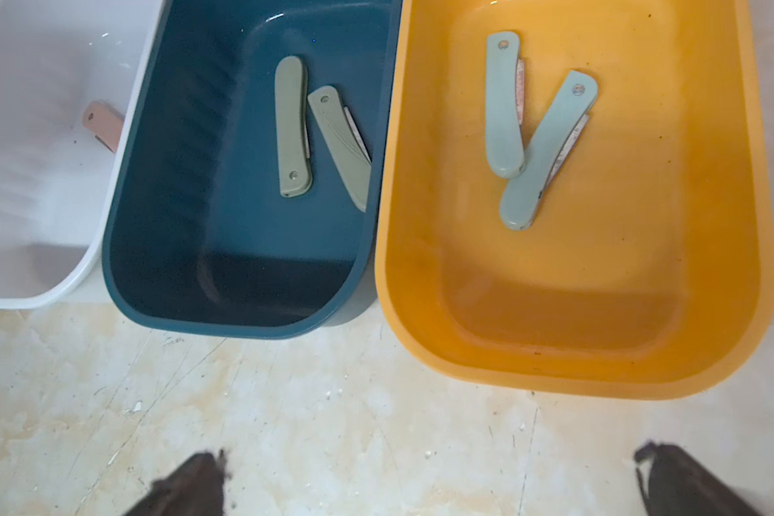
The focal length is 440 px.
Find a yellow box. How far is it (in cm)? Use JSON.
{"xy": [612, 302], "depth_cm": 24.2}
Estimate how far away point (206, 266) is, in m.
0.309
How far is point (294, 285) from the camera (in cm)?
29.0
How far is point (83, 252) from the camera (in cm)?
34.0
